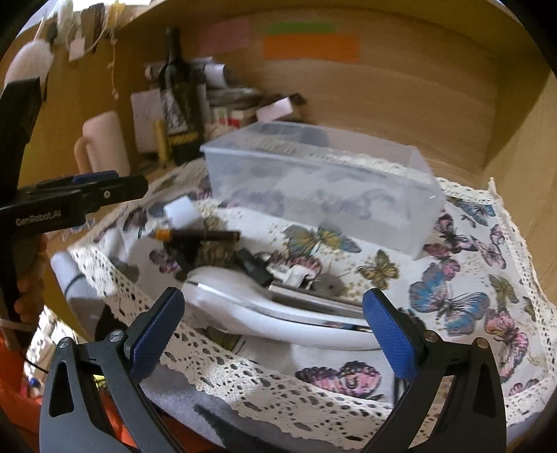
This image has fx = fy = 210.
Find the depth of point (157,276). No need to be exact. about 7 inches
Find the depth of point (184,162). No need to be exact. about 15 inches
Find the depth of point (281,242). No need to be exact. about 8 inches
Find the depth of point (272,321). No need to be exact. about 5 inches
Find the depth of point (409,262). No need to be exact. about 7 inches
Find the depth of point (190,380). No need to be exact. about 4 inches
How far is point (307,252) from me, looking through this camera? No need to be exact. about 8 inches
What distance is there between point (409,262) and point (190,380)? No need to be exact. about 9 inches
